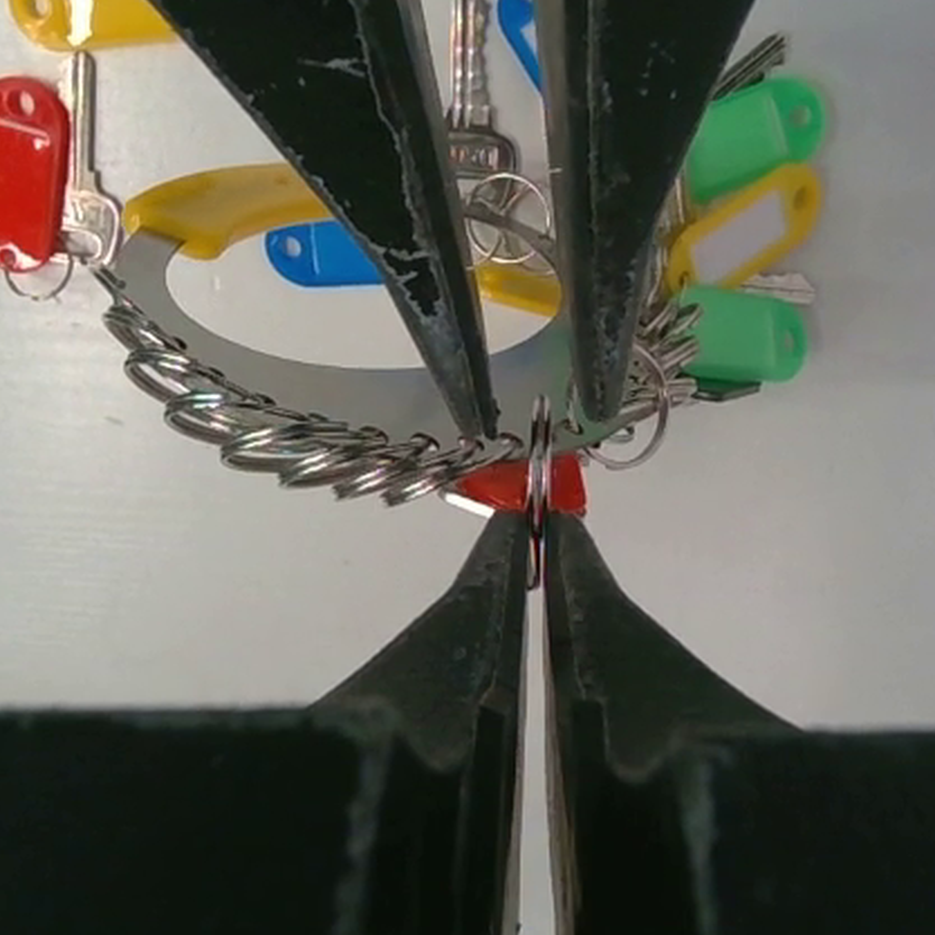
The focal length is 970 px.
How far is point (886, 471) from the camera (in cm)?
28.1
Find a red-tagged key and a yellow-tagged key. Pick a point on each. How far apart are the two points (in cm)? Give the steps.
Red-tagged key: pixel (19, 160), depth: about 23.9 cm
Yellow-tagged key: pixel (758, 223), depth: about 23.6 cm
Offset in the image plane: about 18.5 cm
Depth offset = 23.9 - 23.6 = 0.3 cm
Straight-line distance = sqrt(offset in the image plane^2 + depth offset^2) = sqrt(18.5^2 + 0.3^2) = 18.5 cm
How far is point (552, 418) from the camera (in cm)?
15.9
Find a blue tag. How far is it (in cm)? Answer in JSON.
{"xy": [317, 256], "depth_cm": 24.4}
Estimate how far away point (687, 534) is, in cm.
28.8
